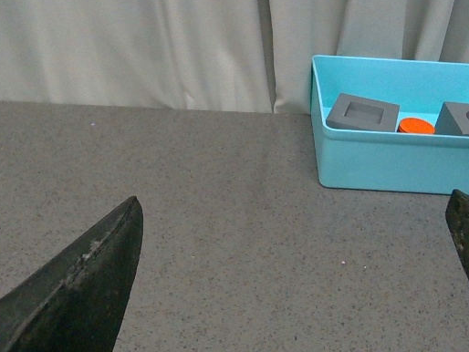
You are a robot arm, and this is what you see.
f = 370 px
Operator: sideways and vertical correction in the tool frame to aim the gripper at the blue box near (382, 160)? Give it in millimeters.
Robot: 154 mm right, 191 mm down
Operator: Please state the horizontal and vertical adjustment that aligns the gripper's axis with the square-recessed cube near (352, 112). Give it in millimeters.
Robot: 130 mm right, 163 mm down
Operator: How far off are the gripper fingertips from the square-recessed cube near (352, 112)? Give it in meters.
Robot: 0.446 m
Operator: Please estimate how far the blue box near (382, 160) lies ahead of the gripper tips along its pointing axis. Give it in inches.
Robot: 12.2 in
